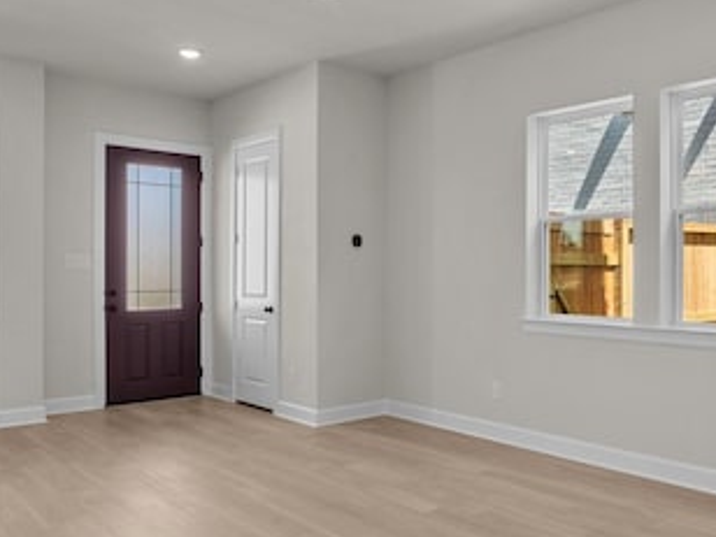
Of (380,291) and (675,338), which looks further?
(380,291)

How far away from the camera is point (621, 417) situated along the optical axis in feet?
14.4

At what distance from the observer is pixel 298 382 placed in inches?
243

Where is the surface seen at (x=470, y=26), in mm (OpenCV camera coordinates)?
(791, -1675, 4920)

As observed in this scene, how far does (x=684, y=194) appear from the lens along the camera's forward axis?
413 cm

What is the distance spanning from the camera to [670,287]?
4.17 meters

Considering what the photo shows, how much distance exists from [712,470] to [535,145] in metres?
2.42

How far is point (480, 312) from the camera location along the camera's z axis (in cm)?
541

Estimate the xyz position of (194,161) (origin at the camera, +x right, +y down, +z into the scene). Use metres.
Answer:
(-1.57, -1.06, 7.44)

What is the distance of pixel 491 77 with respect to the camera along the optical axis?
529cm

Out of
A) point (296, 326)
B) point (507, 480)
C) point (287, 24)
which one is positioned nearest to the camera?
point (507, 480)

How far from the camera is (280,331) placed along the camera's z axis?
21.0 ft

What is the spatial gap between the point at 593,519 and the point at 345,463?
68.4 inches

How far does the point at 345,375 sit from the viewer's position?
6071 mm

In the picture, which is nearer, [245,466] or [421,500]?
[421,500]

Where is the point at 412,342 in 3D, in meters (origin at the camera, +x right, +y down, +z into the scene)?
(0.48, 0.61, 6.03)

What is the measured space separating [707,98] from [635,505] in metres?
2.35

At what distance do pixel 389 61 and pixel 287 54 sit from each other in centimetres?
80

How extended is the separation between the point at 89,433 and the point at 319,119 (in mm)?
2978

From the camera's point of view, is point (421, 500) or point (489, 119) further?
point (489, 119)

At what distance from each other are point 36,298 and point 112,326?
813 mm

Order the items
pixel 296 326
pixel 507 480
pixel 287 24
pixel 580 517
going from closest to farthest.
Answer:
pixel 580 517
pixel 507 480
pixel 287 24
pixel 296 326

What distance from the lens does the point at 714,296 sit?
4.01 metres
